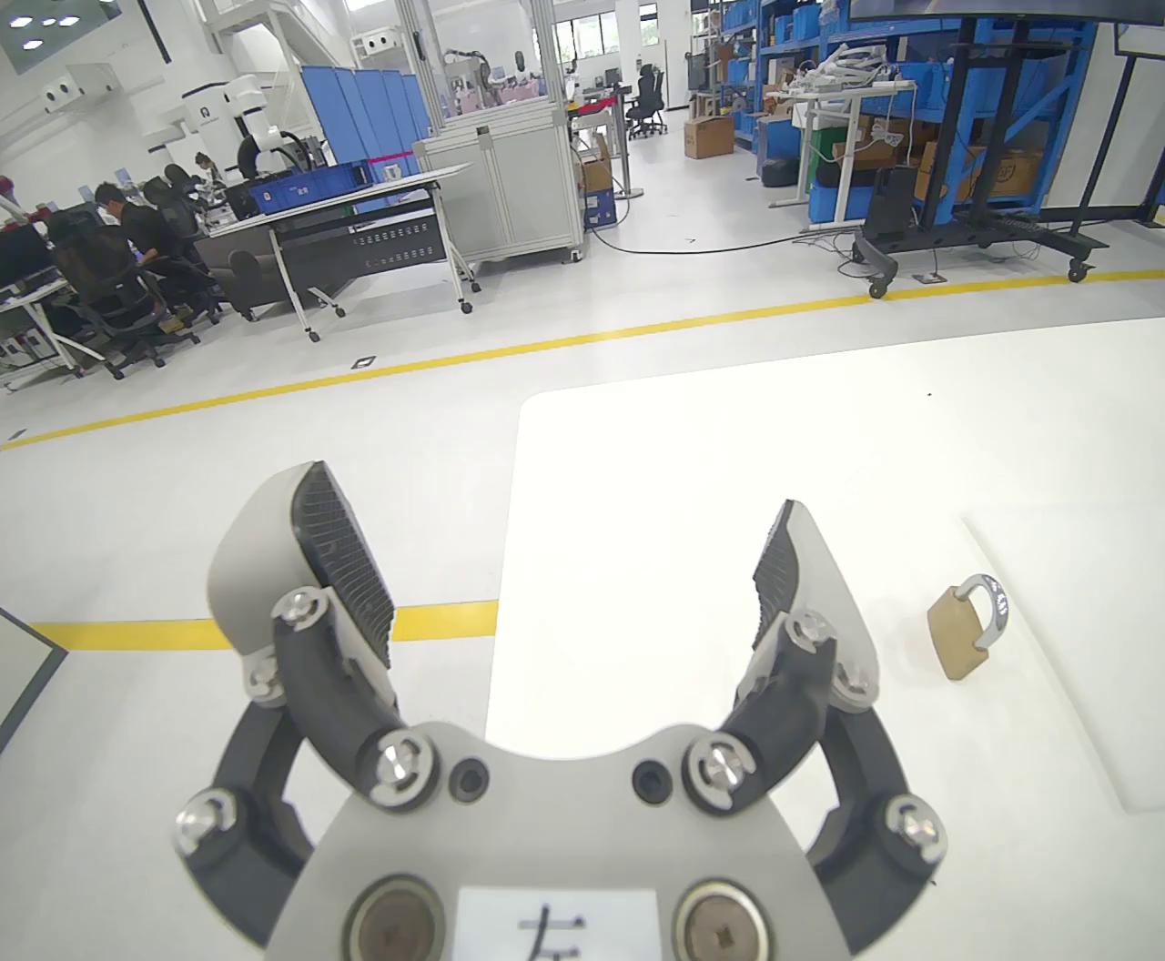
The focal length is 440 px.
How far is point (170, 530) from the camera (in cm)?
155.4
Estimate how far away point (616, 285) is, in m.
2.420
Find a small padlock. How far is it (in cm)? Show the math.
Location: (958, 637)
Edges: (951, 586), (987, 657)
Size in the image = √((987 − 951)² + (657 − 586)²) = 80 px
True size ≈ 4.1 cm
Distance from the camera = focal length × true size / size in the image = 440 × 4.1 / 80 = 22.5 cm
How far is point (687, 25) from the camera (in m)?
4.867
